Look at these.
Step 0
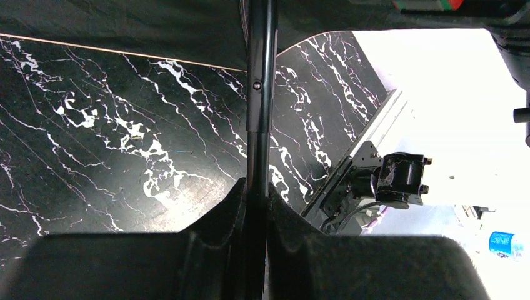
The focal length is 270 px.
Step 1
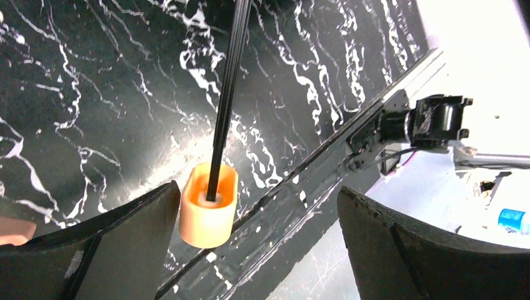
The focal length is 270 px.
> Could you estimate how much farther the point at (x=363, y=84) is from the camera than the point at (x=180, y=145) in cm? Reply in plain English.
Measured from the camera, the point at (x=363, y=84) sits behind the point at (x=180, y=145) by 17.2 cm.
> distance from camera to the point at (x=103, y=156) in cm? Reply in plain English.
The picture puts the point at (x=103, y=156) at a depth of 27.7 cm.
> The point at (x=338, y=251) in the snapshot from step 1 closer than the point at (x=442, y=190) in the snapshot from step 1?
yes
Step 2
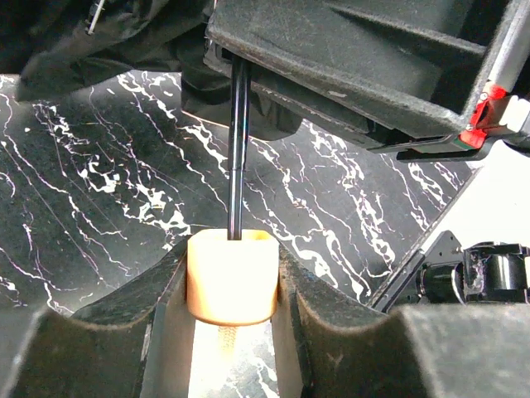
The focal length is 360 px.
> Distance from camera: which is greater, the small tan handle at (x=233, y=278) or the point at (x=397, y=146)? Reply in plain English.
Looking at the small tan handle at (x=233, y=278) and the point at (x=397, y=146), the one further back is the point at (x=397, y=146).
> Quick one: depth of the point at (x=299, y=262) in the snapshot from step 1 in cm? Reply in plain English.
The picture puts the point at (x=299, y=262) in the snapshot from step 1 at a depth of 42.5 cm.
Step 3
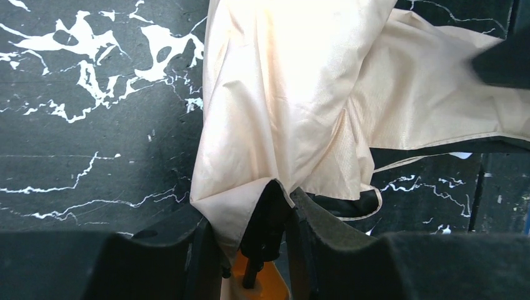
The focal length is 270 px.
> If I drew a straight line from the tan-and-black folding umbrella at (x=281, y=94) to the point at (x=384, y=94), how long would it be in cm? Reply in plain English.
From the tan-and-black folding umbrella at (x=281, y=94) to the point at (x=384, y=94) it is 7.0 cm.
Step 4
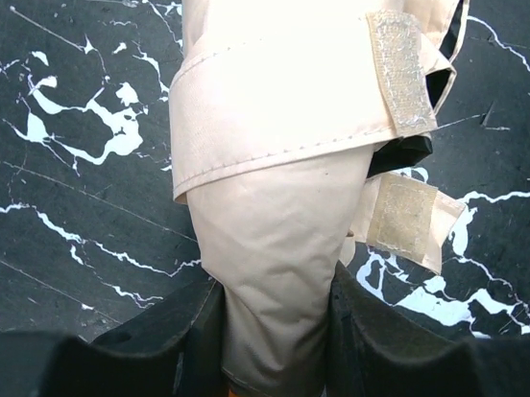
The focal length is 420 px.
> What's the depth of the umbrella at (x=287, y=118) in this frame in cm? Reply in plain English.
Looking through the camera, the umbrella at (x=287, y=118) is about 9.1 cm away.
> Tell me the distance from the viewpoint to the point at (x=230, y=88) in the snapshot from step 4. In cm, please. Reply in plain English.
From the lens, the point at (x=230, y=88) in the snapshot from step 4 is about 9.2 cm away.
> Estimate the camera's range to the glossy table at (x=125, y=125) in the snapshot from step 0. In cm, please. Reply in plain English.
The glossy table at (x=125, y=125) in the snapshot from step 0 is at a depth of 34.3 cm.
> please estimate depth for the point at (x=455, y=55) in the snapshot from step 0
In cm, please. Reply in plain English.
The z-distance from the camera to the point at (x=455, y=55) in the snapshot from step 0 is 53.1 cm.
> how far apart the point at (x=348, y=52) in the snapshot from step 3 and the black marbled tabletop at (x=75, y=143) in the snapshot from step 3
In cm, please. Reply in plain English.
Measured point to point, the point at (x=348, y=52) in the snapshot from step 3 and the black marbled tabletop at (x=75, y=143) in the snapshot from step 3 are 12.9 cm apart.
